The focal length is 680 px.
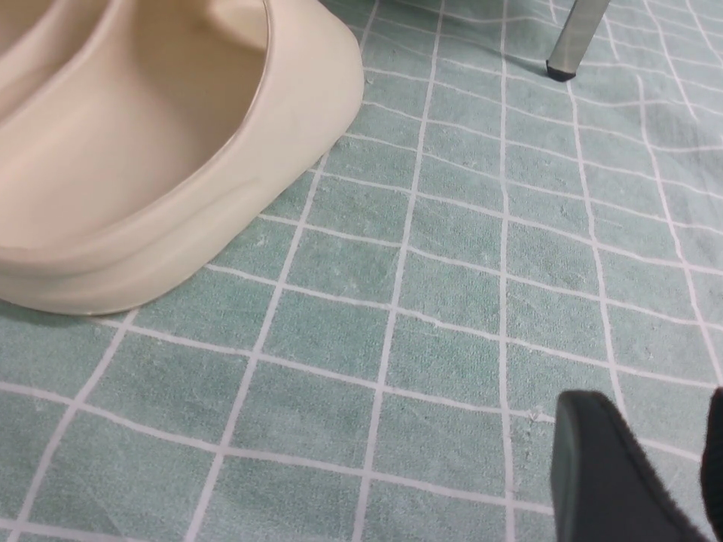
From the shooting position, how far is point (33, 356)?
0.803ft

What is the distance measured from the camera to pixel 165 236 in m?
0.248

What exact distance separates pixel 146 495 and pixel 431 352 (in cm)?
11.6

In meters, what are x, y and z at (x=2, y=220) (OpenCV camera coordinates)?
(-0.144, -0.020, 0.281)

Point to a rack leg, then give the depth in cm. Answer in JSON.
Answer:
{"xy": [569, 37], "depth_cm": 44.3}

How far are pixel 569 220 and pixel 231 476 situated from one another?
0.217 meters

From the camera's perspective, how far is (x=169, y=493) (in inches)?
8.43

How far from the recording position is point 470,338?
0.279 meters

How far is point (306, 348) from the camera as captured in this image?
263 mm

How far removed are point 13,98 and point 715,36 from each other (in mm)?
522

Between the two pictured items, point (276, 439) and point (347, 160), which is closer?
point (276, 439)

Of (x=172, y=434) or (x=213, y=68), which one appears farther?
(x=213, y=68)

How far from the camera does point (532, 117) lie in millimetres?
420

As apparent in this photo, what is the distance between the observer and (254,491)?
218 mm

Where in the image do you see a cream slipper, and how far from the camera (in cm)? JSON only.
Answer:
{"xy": [114, 165], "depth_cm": 31.2}

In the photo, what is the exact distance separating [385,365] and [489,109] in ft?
0.719

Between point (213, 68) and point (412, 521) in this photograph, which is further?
point (213, 68)

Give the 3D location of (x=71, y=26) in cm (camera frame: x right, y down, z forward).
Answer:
(-13.9, -11.7, 33.7)

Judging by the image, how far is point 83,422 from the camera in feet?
0.749
